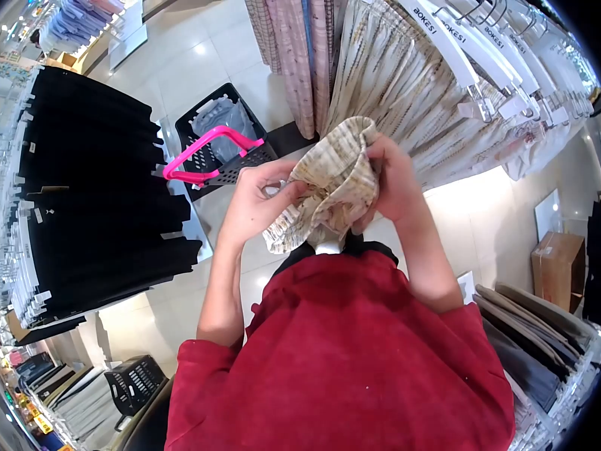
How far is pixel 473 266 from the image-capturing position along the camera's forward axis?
1359mm

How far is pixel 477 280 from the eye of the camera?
1331 mm

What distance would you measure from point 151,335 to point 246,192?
7.072 ft

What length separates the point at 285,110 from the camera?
1365 millimetres

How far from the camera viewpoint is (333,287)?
386 mm

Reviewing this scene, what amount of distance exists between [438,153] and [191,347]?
0.602 meters

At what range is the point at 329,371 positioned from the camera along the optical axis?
222 mm

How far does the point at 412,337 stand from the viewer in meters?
0.245

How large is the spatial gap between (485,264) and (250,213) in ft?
6.147

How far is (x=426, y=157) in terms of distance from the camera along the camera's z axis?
479 millimetres

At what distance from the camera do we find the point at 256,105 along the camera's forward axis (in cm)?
140.9

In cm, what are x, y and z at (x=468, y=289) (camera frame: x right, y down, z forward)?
(123.7, 44.3, 129.5)

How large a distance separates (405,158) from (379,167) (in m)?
0.037

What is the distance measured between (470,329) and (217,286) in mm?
361

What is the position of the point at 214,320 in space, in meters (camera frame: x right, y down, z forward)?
(-0.128, 0.144, 0.309)

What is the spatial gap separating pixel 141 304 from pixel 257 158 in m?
1.625

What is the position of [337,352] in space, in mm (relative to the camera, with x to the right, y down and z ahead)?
(48, 153, 247)

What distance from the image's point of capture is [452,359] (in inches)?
7.57
